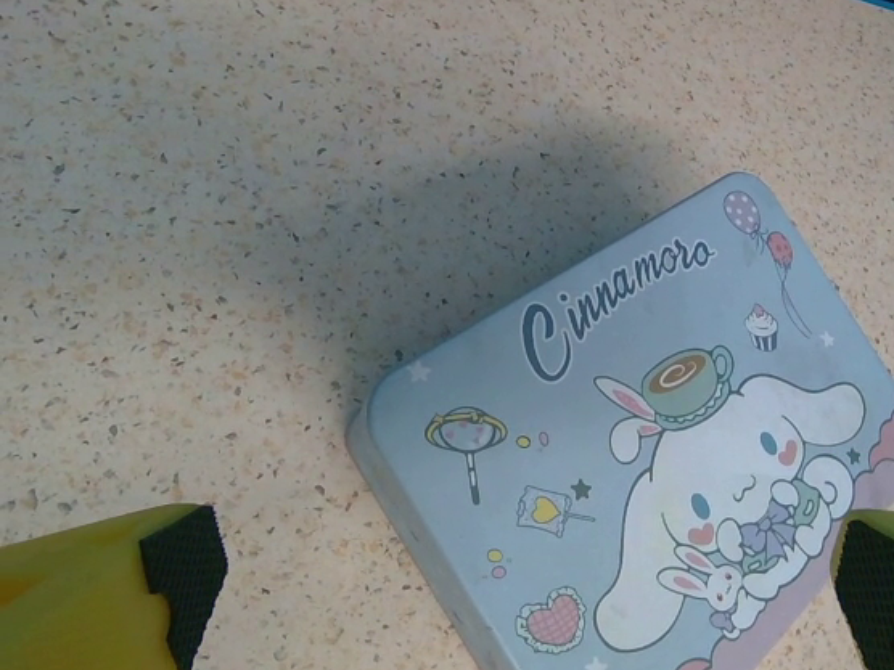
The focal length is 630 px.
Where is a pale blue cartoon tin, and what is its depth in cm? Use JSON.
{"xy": [616, 473], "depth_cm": 18.2}
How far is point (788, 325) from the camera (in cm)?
22.1
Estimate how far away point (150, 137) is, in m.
0.237
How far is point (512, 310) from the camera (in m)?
0.185
